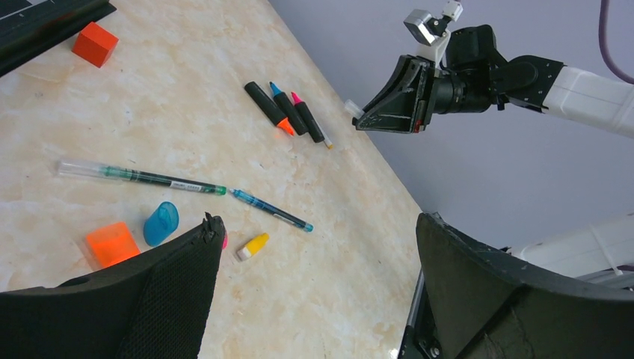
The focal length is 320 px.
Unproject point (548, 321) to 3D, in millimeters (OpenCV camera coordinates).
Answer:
(43, 27, 61)

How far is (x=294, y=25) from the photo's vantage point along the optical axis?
785 millimetres

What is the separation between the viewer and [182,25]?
1.463ft

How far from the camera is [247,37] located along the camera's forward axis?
0.561m

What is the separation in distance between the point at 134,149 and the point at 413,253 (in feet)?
1.597

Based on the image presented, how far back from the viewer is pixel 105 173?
0.863 ft

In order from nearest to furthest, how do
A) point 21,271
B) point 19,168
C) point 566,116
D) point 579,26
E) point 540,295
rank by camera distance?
point 540,295
point 21,271
point 19,168
point 566,116
point 579,26

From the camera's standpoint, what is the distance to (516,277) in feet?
0.250

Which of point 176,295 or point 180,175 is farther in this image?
point 180,175

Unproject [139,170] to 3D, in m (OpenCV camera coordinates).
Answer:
(-0.164, -0.008, 0.288)

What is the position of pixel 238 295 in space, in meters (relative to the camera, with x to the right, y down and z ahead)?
(-0.077, 0.107, 0.296)

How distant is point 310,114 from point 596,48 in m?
0.530

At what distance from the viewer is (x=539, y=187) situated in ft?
2.270

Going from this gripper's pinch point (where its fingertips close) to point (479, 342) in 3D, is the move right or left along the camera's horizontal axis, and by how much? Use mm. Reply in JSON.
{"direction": "right", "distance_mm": 44}

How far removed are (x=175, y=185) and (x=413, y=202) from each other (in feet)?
1.816

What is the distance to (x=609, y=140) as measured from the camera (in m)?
0.615

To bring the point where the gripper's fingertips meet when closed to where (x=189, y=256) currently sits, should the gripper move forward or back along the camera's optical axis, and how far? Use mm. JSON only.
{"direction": "back", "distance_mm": 40}

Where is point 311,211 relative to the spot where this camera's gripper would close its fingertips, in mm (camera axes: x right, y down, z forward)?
(-15, 24, 292)

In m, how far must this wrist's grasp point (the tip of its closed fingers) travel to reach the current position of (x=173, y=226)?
0.158

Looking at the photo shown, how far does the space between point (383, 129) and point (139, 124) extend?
1.023 ft

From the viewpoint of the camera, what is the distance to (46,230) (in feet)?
0.711

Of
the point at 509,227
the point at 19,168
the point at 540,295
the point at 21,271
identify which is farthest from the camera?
the point at 509,227

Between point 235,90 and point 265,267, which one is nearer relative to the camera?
point 265,267

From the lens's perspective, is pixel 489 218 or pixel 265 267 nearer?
pixel 265 267

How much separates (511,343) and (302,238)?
33.5 centimetres

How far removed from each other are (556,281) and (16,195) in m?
0.295

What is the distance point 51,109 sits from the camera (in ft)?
0.848
